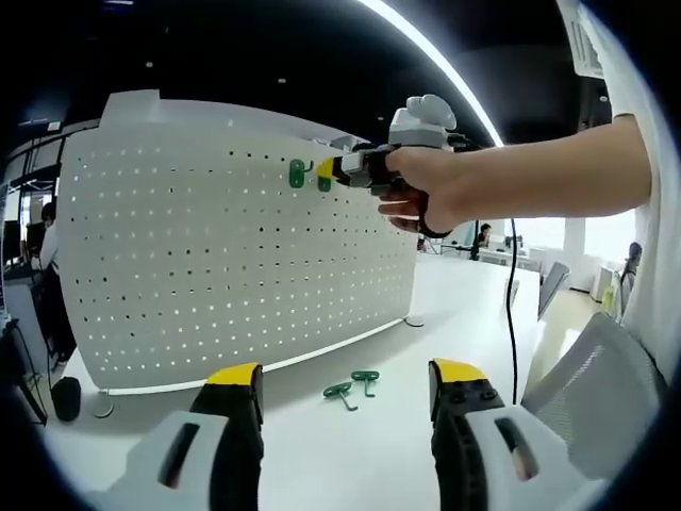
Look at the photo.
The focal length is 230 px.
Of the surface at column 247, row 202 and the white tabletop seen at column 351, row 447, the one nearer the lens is the white tabletop seen at column 351, row 447.
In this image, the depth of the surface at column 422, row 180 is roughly 18.9 cm.
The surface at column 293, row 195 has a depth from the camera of 31.8 cm.
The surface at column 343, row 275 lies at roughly 40.8 cm from the camera.
